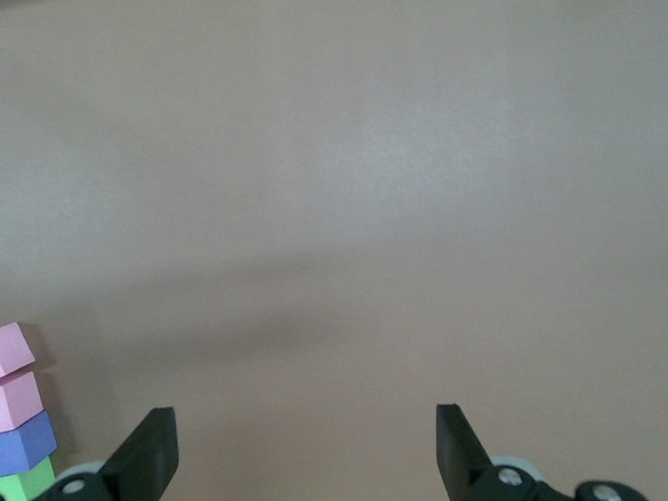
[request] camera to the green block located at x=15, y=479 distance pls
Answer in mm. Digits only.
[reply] 599
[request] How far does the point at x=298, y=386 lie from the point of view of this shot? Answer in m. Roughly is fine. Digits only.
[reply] 0.64
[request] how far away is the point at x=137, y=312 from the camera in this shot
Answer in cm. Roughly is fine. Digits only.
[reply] 64
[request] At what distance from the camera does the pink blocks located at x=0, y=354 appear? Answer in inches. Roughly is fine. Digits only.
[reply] 23
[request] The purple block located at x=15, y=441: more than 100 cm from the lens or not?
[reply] no
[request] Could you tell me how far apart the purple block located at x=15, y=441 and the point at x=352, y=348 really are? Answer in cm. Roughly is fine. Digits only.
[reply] 47
